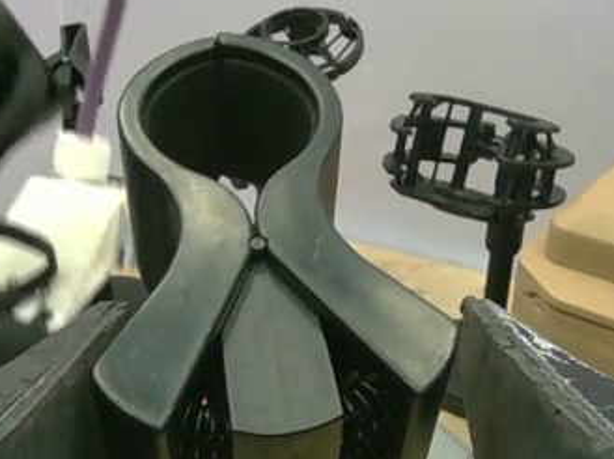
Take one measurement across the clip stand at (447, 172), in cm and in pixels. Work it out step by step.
Actual size ≈ 9.1 cm
Edge pixels: (396, 145), (531, 217)
Apparent size = √((531 − 396)² + (217 − 145)²) = 153 px
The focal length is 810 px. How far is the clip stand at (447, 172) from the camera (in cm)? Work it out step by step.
Distance from the camera = focal length × actual size / apparent size = 810 × 9.1 / 153 = 48.2 cm
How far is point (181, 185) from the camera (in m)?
0.139
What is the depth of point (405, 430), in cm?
11.7
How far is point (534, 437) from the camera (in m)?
0.103
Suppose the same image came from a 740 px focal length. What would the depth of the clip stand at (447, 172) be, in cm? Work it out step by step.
Distance from the camera = focal length × actual size / apparent size = 740 × 9.1 / 153 = 44.0 cm
